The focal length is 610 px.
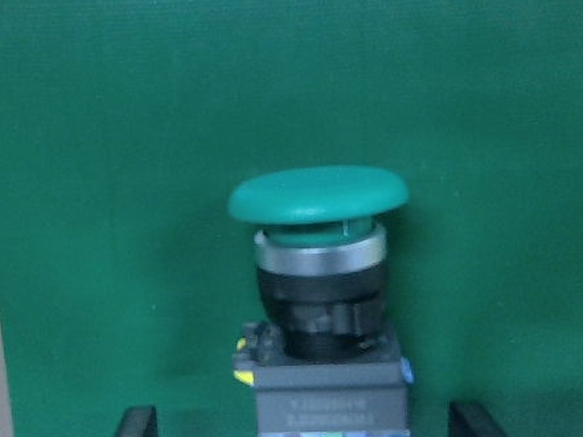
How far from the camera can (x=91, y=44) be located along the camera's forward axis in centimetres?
14.1

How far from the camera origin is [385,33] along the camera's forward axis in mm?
140

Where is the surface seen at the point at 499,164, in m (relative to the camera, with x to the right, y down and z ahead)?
(0.047, -0.012, 0.144)

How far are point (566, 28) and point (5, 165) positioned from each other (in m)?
0.13

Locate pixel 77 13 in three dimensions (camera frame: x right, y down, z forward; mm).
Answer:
(-50, -48, 139)

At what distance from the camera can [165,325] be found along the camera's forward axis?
0.15m

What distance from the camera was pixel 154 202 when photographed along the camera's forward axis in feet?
0.48

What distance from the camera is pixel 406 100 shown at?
0.466 ft

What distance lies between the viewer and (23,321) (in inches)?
6.00

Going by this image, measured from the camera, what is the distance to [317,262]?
4.97 inches

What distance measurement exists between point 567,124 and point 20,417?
152mm

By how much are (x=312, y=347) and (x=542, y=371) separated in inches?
2.41

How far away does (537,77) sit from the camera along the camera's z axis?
14.0 centimetres

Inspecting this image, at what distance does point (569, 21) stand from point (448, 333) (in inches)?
2.99

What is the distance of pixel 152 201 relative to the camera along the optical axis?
14.7 centimetres

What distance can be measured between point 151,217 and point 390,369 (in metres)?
0.07

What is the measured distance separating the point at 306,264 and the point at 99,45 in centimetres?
7.0

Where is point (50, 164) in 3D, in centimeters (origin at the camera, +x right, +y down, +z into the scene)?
(-5.8, -1.3, 14.5)
